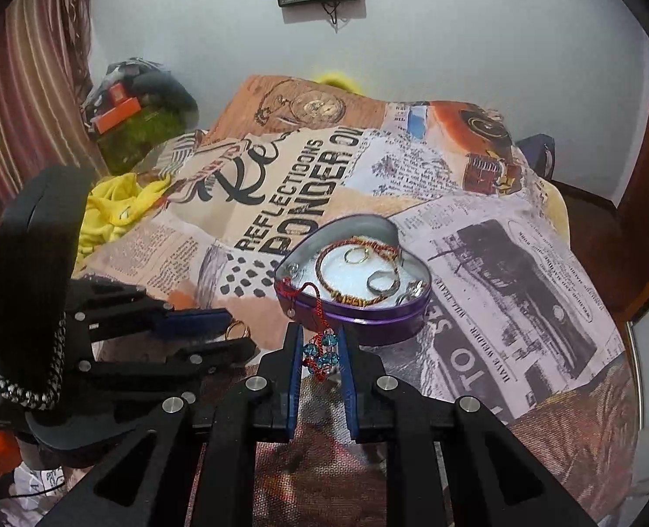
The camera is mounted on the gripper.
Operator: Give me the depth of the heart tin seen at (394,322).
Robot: 147 mm
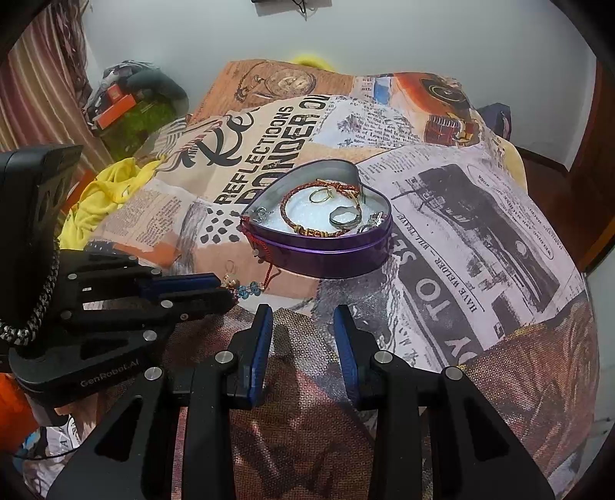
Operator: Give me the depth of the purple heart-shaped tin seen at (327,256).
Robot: 138 mm
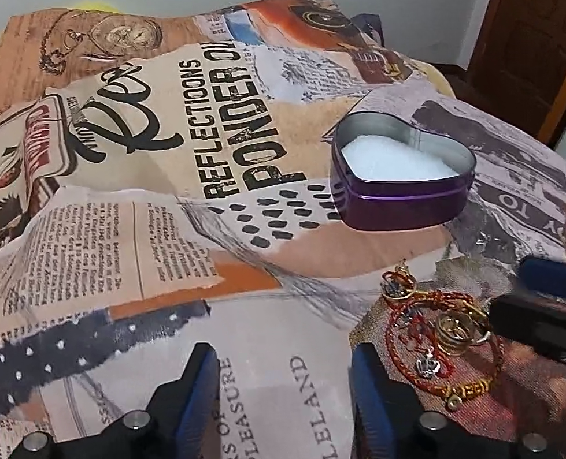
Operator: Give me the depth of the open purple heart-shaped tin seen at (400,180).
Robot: 205 mm
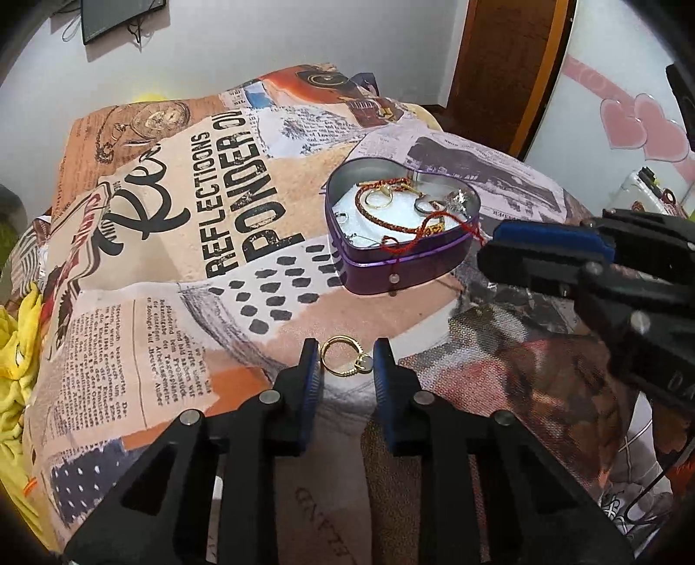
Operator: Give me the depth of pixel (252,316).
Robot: 140 mm
